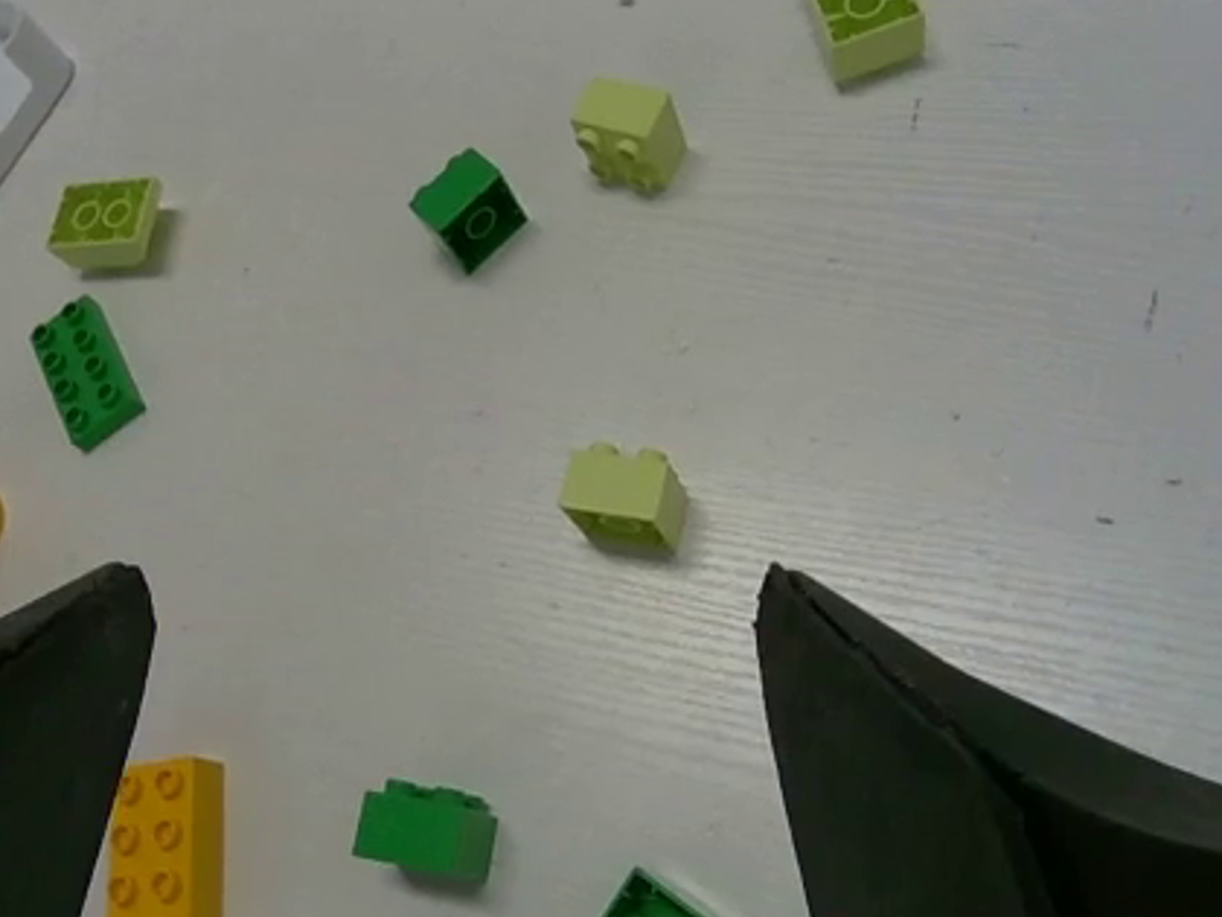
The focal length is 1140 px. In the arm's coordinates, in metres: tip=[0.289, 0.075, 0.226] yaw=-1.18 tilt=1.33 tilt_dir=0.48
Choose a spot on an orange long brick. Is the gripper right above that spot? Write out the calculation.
Orange long brick: at (167, 860)
Going straight down, the gripper lands at: (715, 815)
Error right in the image ≈ -0.174 m
Error up in the image ≈ -0.010 m
Image right, in the arm's axes = (cos(yaw), sin(yaw)) = (cos(-1.18), sin(-1.18)) = (0.381, -0.925)
Image up, in the arm's axes = (-sin(yaw), cos(yaw)) = (0.925, 0.381)
Move = error right × image right + error up × image up = -0.174 × (0.381, -0.925) + (-0.010) × (0.925, 0.381) = (-0.076, 0.157) m
Goal = tip + move = (0.289, 0.075) + (-0.076, 0.157) = (0.213, 0.232) m
Distance to move = √((-0.076)² + 0.157²) = 0.174 m
Lined up (within 0.02 m)? 0.174 ≥ 0.02, so no
